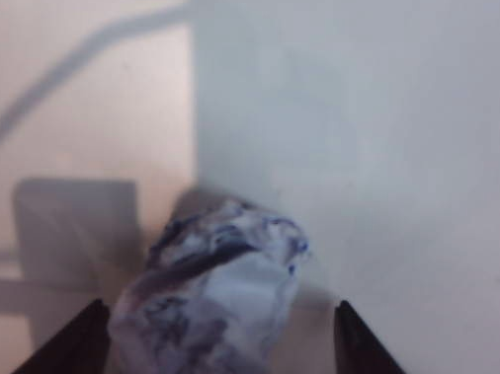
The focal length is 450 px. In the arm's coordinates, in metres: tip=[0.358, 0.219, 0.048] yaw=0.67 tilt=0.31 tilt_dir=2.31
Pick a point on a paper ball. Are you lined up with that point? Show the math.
Paper ball: pixel (212, 294)
Spot straight below the gripper: (225, 318)
Error right in the picture ≈ -0.001 m
Error up in the picture ≈ 0.011 m
Picture right, in the arm's axes = (cos(yaw), sin(yaw)) = (cos(0.67), sin(0.67)) = (0.784, 0.621)
Picture up, in the arm's axes = (-sin(yaw), cos(yaw)) = (-0.621, 0.784)
Move = error right × picture right + error up × picture up = -0.001 × (0.784, 0.621) + 0.011 × (-0.621, 0.784) = (-0.008, 0.008) m
Goal = tip + move = (0.358, 0.219) + (-0.008, 0.008) = (0.350, 0.227) m
Length of the move = √((-0.008)² + 0.008²) = 0.011 m
Lined up (within 0.02 m)? 0.011 < 0.02, so yes
